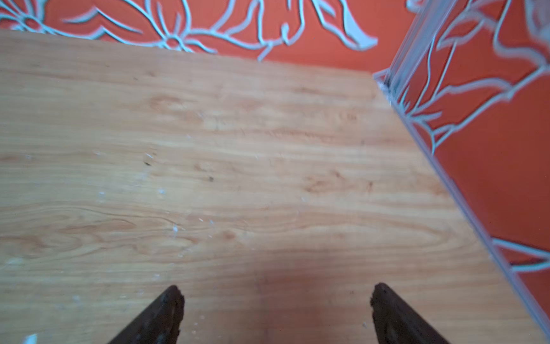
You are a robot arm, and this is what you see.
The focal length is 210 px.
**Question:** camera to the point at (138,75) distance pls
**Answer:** Roughly 12.8 inches.

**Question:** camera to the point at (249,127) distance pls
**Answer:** Roughly 11.3 inches.

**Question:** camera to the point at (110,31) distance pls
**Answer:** Roughly 15.4 inches.

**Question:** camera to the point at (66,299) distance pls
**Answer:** Roughly 5.9 inches.

